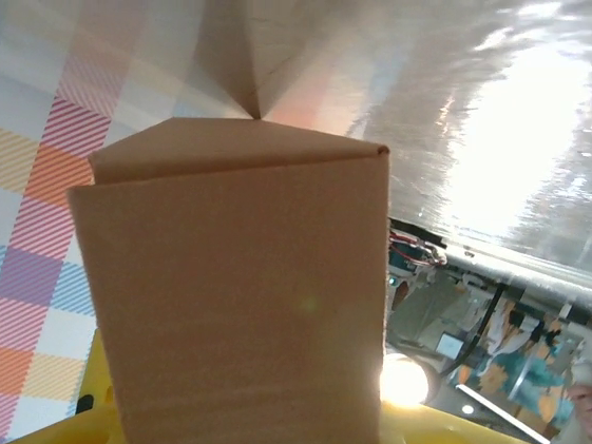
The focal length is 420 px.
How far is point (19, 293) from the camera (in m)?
0.69
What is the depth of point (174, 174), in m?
0.05
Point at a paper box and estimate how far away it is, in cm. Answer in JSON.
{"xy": [233, 236], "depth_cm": 5.1}
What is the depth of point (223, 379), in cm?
5.7
